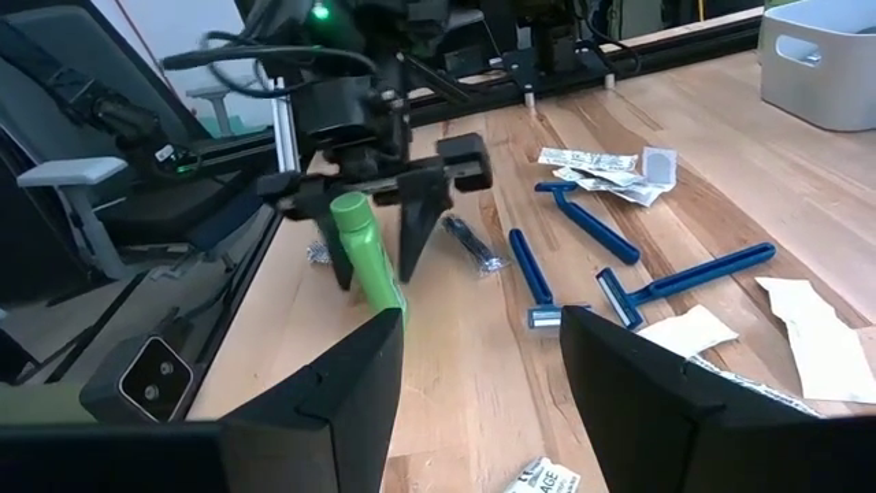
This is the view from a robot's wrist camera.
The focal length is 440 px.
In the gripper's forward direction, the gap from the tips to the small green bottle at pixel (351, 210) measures 148 millimeters.
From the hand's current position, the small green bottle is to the left.
